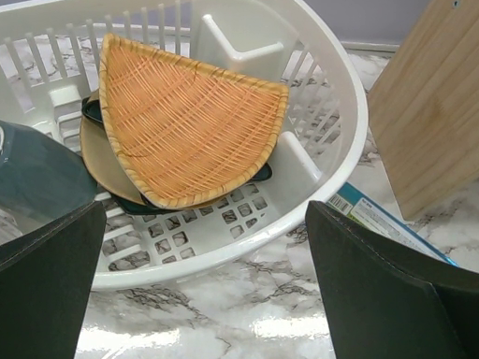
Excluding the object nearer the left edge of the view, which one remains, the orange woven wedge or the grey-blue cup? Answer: the orange woven wedge
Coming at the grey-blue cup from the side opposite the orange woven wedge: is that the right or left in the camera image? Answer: left
